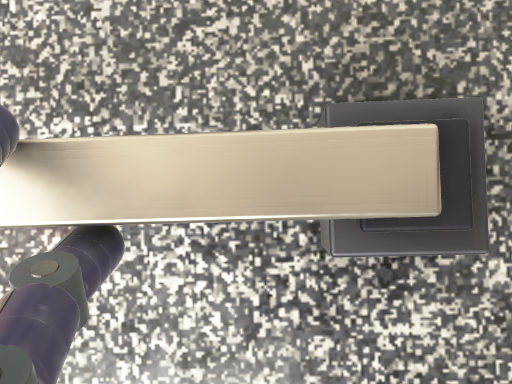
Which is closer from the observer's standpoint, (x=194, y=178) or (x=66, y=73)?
(x=194, y=178)

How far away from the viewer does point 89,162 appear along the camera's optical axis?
150 mm

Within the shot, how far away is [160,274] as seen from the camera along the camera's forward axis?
239mm

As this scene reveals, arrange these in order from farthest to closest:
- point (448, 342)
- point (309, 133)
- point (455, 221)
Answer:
point (448, 342)
point (455, 221)
point (309, 133)

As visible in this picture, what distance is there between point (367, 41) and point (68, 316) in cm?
18.4

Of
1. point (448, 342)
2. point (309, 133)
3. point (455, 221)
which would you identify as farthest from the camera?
point (448, 342)

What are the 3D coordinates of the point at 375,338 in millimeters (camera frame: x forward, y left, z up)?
(232, -57, -70)

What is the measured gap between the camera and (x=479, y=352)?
229 mm

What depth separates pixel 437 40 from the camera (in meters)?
0.23

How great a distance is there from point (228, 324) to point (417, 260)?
9.6 cm

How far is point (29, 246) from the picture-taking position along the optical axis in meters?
0.24

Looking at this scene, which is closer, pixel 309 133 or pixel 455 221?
pixel 309 133

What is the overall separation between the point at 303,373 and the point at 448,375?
0.07 meters

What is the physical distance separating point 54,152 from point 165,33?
0.12 metres

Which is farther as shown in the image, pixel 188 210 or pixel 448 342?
pixel 448 342

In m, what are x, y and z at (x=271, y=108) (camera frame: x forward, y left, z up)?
(0.239, -0.008, 0.041)

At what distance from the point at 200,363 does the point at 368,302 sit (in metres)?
0.09

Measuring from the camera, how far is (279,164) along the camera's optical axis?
14.6cm

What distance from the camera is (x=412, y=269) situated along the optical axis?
23.2cm

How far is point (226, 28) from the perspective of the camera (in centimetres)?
24.1

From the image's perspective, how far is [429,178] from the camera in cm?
14.4

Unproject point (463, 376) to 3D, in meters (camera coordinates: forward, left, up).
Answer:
(0.229, -0.098, -0.087)

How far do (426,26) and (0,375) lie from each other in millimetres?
225
